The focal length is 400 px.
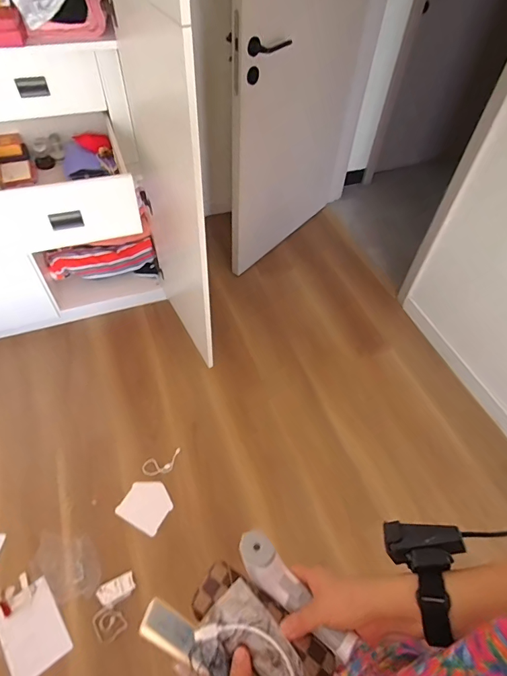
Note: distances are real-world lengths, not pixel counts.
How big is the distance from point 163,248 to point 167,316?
31.6 centimetres

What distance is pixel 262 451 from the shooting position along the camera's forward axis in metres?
1.477

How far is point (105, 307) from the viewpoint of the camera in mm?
1909

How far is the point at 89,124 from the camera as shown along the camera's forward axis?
133.4cm

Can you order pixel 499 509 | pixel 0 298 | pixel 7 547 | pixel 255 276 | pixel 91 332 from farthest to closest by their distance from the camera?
pixel 255 276, pixel 91 332, pixel 0 298, pixel 499 509, pixel 7 547

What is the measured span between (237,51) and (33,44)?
1.988 ft

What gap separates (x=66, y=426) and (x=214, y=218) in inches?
46.90

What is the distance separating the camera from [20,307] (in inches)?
66.21

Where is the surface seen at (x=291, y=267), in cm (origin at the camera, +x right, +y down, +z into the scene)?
(21.1, -39.1, 220.7)

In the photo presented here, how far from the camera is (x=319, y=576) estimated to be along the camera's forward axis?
0.437m

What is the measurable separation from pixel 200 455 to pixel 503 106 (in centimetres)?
156.2

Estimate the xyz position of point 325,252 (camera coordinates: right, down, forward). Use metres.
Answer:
(0.433, -0.518, 2.396)

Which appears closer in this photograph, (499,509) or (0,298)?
(499,509)

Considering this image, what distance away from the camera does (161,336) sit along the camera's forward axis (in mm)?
1753

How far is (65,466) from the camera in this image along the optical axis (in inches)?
53.74

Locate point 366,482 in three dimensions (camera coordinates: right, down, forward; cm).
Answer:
(41.2, 53.0, 145.0)

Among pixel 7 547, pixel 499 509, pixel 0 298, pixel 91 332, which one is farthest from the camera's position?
pixel 91 332

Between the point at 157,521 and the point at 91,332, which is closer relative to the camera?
the point at 157,521

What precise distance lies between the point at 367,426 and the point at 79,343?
4.213 ft

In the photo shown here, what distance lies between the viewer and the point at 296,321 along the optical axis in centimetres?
189.2

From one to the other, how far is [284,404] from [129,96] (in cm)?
119.6

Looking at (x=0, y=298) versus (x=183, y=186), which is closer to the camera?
(x=183, y=186)

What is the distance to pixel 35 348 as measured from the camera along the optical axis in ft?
5.717
